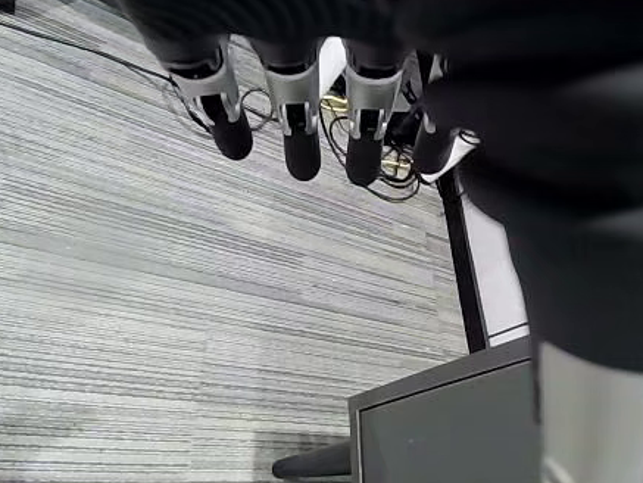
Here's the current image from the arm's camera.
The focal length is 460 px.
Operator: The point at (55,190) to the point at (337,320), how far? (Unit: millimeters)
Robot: about 456 mm
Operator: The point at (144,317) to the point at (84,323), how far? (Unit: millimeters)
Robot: about 69 mm
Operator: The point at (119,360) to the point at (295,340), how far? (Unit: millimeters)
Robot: about 250 mm
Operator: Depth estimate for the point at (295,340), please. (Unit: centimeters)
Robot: about 72.0 cm
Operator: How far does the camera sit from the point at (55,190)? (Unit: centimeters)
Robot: about 63.2 cm
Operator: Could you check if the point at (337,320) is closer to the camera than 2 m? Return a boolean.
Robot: true
